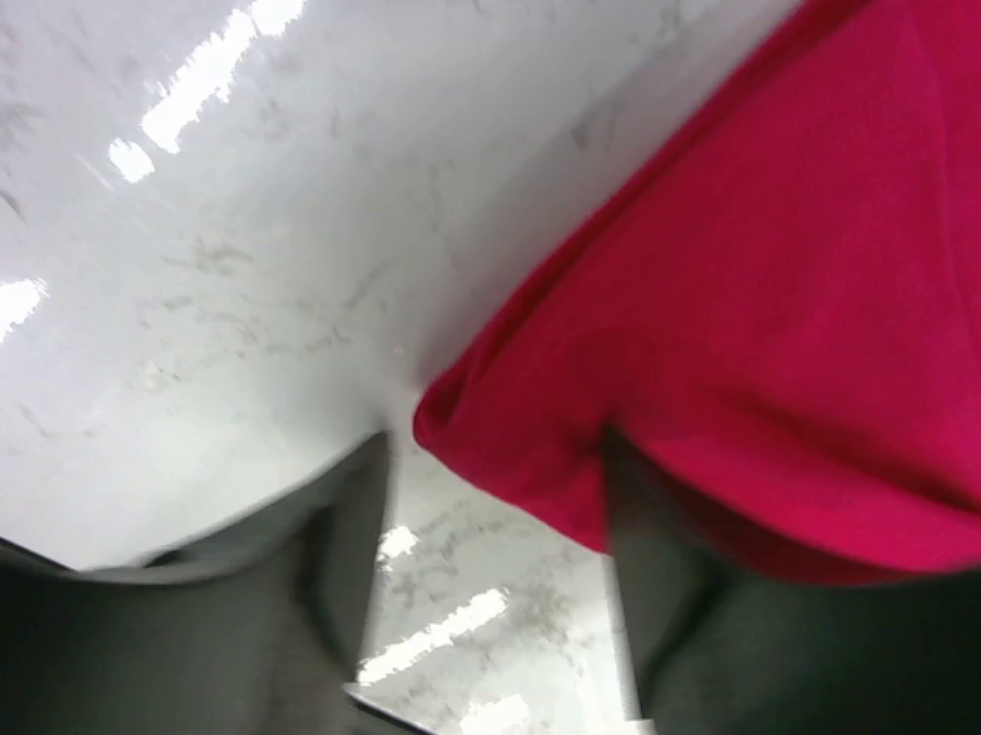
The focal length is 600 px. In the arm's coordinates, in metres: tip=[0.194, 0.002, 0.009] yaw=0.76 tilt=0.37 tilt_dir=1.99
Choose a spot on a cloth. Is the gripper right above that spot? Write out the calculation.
Cloth: at (764, 310)
Spot straight below the gripper: (492, 445)
Offset right in the picture ≈ 0.060 m
Offset up in the picture ≈ 0.035 m
Picture right, in the arm's axes = (cos(yaw), sin(yaw)) = (cos(0.76), sin(0.76)) = (0.725, 0.689)
Picture up, in the arm's axes = (-sin(yaw), cos(yaw)) = (-0.689, 0.725)
Move = offset right × picture right + offset up × picture up = 0.060 × (0.725, 0.689) + 0.035 × (-0.689, 0.725) = (0.019, 0.067) m
Target = tip + move = (0.194, 0.002) + (0.019, 0.067) = (0.213, 0.069) m
Length of the move = √(0.019² + 0.067²) = 0.070 m
Lined up (within 0.02 m)? 0.070 ≥ 0.02, so no
